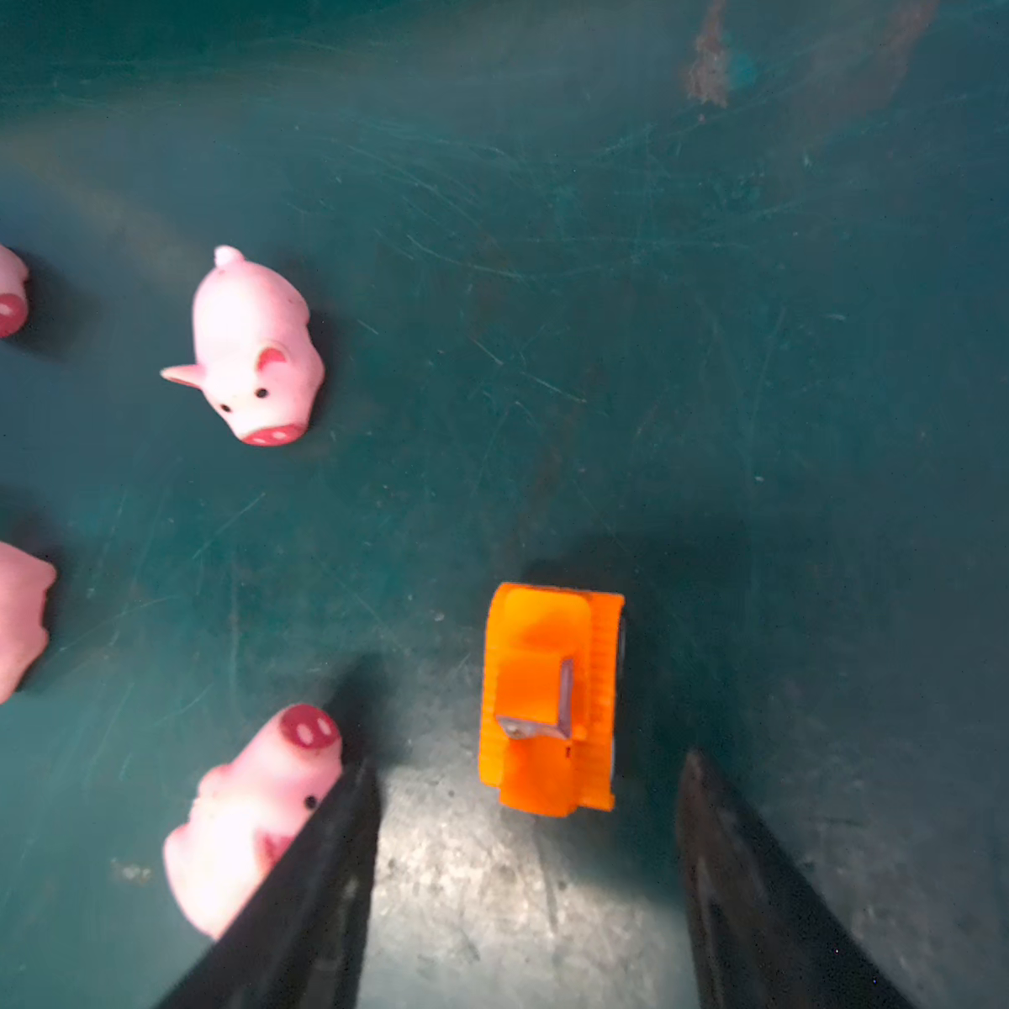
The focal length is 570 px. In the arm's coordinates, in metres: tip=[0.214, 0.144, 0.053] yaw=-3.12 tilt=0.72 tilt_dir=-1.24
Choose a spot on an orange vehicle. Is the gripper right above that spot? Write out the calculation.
Orange vehicle: at (550, 699)
Where the gripper would land: (532, 755)
Gap right in the picture ≈ 0.005 m
Gap up in the picture ≈ 0.012 m
Picture right, in the arm's axes = (cos(yaw), sin(yaw)) = (cos(-3.12), sin(-3.12)) = (-1.000, -0.022)
Picture up, in the arm's axes = (-sin(yaw), cos(yaw)) = (0.022, -1.000)
Move = gap right · picture right + gap up · picture up = 0.005 · (-1.000, -0.022) + 0.012 · (0.022, -1.000) = (-0.005, -0.012) m
Goal = tip + move = (0.214, 0.144) + (-0.005, -0.012) = (0.209, 0.132) m
Length of the move = √((-0.005)² + (-0.012)²) = 0.013 m
Lined up (within 0.02 m)? 0.013 < 0.02, so yes
